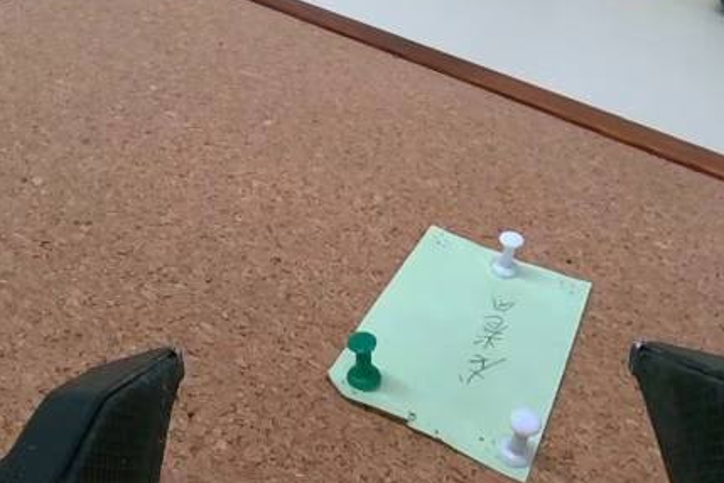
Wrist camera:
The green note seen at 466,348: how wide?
~5.1 centimetres
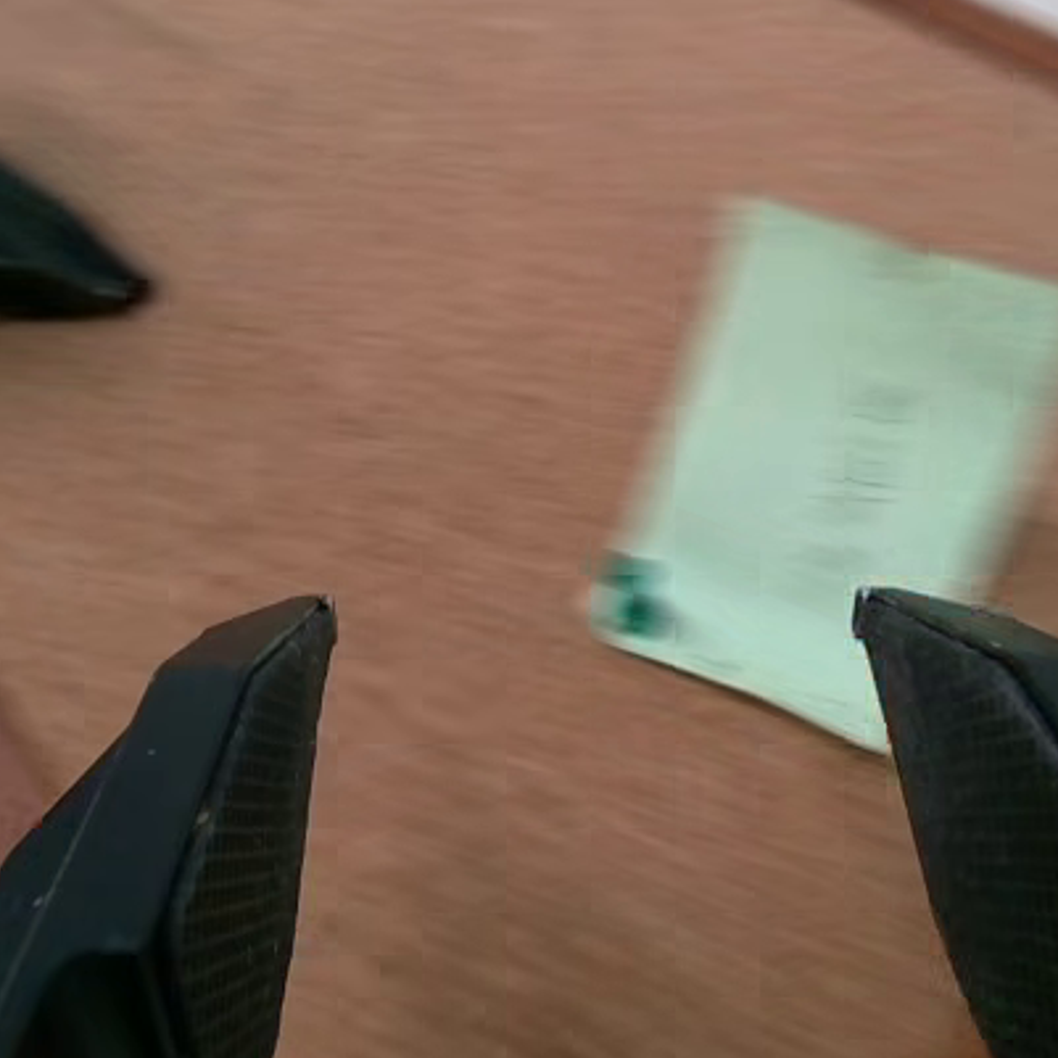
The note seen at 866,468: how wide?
~5.9 centimetres
